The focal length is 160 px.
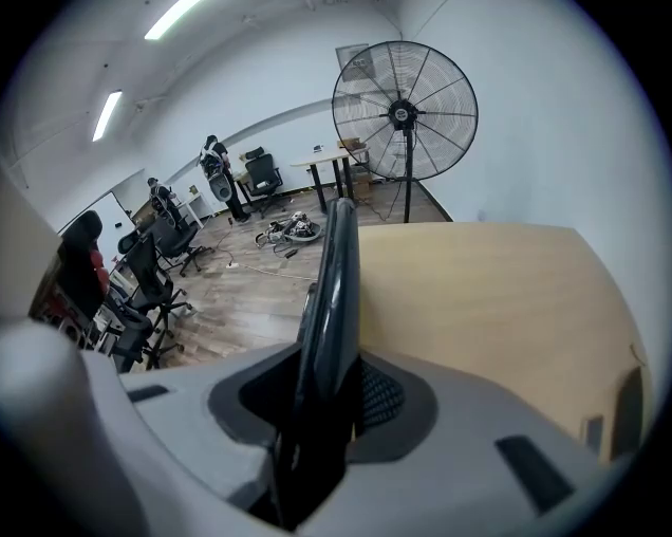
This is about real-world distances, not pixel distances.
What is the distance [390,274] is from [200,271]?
259.0cm

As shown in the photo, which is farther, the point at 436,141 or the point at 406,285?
the point at 436,141

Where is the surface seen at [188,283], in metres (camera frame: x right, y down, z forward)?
(-2.076, 0.222, 1.730)

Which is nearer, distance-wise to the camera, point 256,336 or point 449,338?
point 449,338

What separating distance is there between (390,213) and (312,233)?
1.009 meters

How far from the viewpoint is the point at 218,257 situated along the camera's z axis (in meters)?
1.997

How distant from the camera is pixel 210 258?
2.025 metres

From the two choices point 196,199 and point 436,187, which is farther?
point 196,199

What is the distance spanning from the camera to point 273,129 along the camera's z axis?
213.6 cm

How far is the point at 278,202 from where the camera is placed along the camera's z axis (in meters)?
2.876

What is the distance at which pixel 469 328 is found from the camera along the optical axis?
22.3 cm

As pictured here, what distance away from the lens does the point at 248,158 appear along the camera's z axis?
2.372 m

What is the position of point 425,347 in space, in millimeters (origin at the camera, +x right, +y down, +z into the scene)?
(143, 125, 223)

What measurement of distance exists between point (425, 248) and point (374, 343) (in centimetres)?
26.1

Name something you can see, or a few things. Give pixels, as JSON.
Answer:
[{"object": "backrest", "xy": [332, 274]}]

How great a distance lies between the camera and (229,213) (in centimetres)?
325.2

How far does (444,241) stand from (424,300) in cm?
20.1

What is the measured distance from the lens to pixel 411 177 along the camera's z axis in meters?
0.929
